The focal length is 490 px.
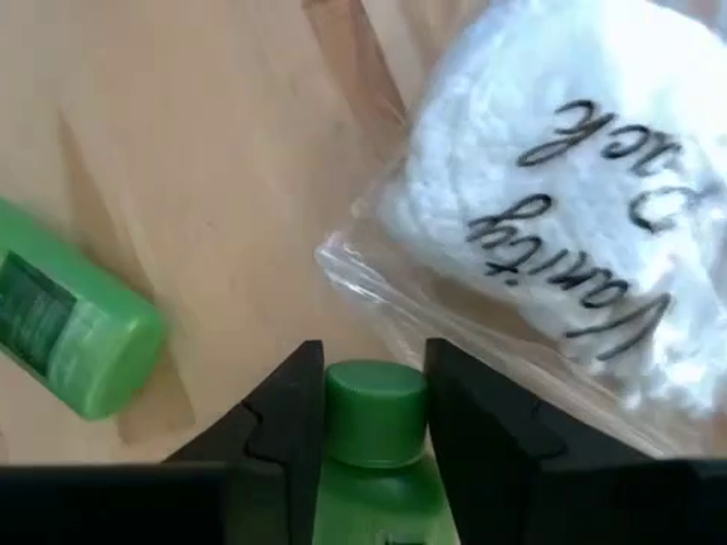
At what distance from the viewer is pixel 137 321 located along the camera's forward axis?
0.133 m

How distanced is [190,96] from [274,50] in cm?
2.9

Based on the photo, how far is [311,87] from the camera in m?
0.134

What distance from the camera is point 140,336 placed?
13.5 cm

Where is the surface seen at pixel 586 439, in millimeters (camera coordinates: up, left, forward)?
(-21, -28, 65)

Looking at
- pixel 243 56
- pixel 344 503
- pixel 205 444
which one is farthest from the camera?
pixel 243 56

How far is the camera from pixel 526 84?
0.325 ft

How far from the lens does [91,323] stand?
0.428 ft

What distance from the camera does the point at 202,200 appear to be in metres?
0.144

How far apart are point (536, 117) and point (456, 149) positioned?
0.016 meters

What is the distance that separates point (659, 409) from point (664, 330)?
1.7cm

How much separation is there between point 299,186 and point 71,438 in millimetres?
117

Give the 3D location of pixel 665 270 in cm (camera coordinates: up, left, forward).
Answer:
(0.0, -5.7, 9.7)

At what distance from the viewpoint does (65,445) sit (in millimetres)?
162

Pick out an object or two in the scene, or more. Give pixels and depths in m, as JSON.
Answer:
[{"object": "white crinkly sachet", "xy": [582, 242], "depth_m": 0.098}, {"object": "green bottle", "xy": [373, 439], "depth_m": 0.090}]

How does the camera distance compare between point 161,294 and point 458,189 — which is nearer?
point 458,189

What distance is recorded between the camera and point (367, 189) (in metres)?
0.131

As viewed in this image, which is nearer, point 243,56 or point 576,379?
point 576,379
